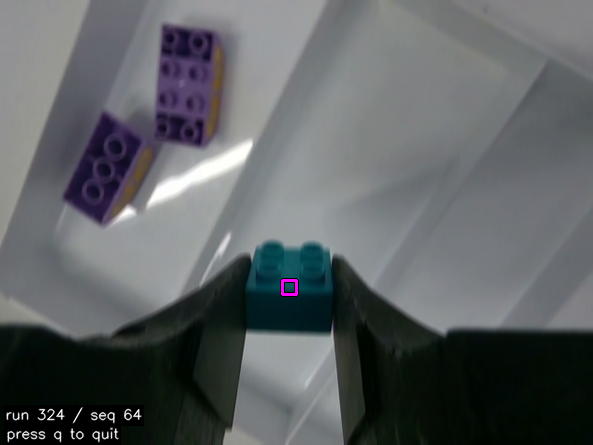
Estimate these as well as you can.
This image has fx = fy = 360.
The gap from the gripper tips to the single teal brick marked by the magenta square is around 2 cm.
